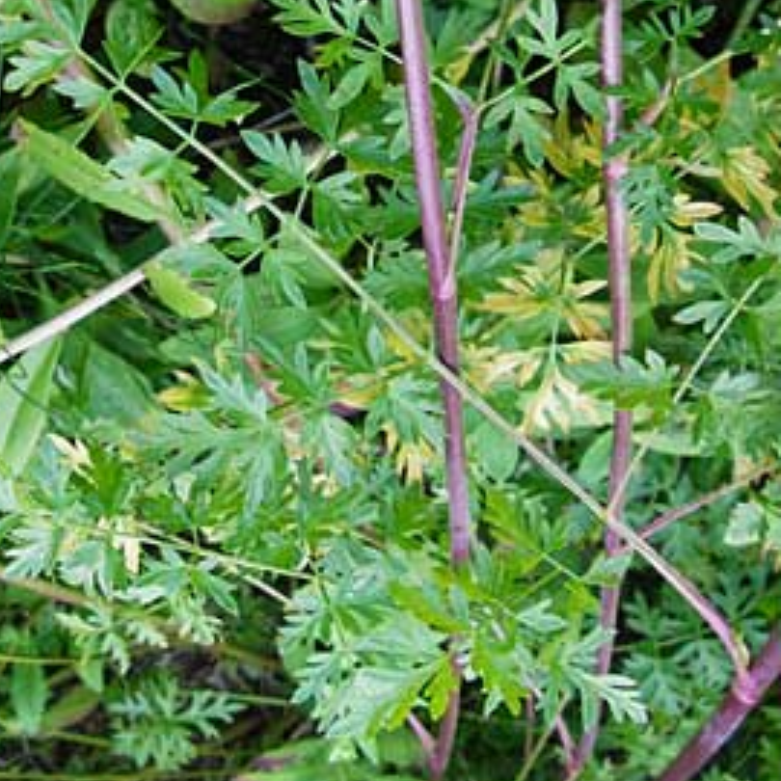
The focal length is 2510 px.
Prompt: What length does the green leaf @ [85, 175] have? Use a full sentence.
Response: The true length of the green leaf @ [85, 175], not its pixel size, is 0.08 meters.

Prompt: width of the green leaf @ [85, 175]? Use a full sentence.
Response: The green leaf @ [85, 175] is approximately 0.02 meters in width.

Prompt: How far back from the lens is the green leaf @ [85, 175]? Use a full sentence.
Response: From the lens, the green leaf @ [85, 175] is about 1.23 meters away.

